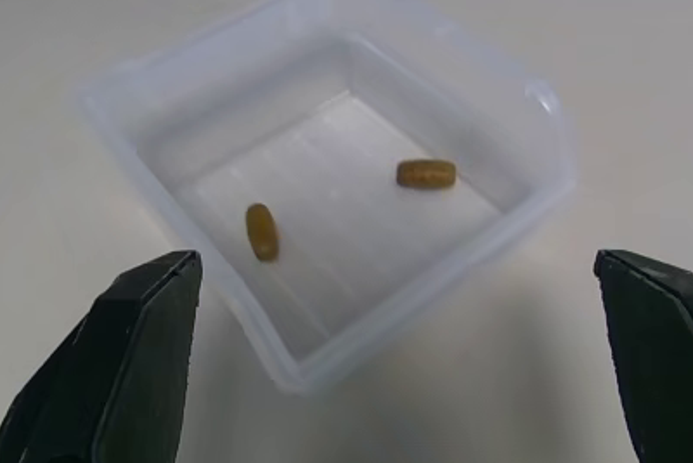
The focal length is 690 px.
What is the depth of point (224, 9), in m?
0.30
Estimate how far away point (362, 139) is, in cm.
23.4
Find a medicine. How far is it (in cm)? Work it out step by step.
Position in the image: (427, 172)
Opposite edges: (397, 175), (456, 175)
Apparent span = 456 − 397 = 59 px
Actual span ≈ 1.8 cm
Distance from the camera = focal length × actual span / apparent span = 690 × 1.8 / 59 = 21.1 cm
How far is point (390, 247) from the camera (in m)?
0.20
